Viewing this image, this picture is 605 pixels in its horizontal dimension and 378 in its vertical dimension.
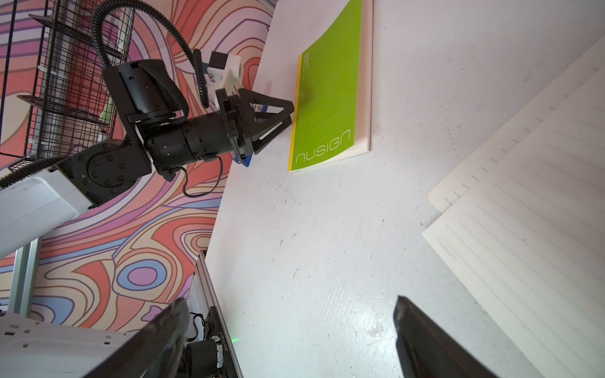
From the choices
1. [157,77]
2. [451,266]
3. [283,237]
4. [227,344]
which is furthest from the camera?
[227,344]

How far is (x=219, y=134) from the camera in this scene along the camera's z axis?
0.298m

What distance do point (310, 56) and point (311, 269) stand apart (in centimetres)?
33.3

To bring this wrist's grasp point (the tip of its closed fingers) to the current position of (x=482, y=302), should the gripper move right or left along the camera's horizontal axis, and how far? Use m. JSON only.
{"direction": "right", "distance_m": 0.134}

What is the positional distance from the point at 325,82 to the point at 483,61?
0.188m

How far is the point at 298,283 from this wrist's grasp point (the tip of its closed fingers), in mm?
219

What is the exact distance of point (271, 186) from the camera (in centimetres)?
40.9

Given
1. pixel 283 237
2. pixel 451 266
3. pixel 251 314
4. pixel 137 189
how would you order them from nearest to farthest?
1. pixel 451 266
2. pixel 283 237
3. pixel 251 314
4. pixel 137 189

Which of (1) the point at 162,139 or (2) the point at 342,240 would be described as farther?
(1) the point at 162,139

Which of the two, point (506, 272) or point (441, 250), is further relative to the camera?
point (441, 250)

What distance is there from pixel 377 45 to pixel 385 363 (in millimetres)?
330

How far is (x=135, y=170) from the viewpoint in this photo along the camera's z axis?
0.876ft

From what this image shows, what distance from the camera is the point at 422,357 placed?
0.076 meters

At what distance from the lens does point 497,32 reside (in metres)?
0.173

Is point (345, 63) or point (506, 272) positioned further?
point (345, 63)

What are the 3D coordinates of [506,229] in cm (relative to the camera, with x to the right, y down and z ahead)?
(14.8, 2.6, 14.7)

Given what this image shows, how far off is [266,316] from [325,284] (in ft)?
0.475

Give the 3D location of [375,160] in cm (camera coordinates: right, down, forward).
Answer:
(9.3, -3.0, 24.1)

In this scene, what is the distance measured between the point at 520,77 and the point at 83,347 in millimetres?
567

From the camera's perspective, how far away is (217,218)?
614 millimetres

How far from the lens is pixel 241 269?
0.440 metres

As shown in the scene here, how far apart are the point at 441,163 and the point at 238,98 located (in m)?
0.257

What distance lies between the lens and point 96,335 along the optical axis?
13.00 inches

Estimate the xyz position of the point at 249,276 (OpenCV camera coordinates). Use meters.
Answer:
(-0.086, 0.160, 0.412)

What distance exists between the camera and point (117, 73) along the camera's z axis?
247 millimetres

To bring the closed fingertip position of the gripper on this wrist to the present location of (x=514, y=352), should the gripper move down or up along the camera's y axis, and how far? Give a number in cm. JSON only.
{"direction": "down", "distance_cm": 4.7}

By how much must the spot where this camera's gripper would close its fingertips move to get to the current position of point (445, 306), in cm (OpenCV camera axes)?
(11.9, 3.6, 7.1)
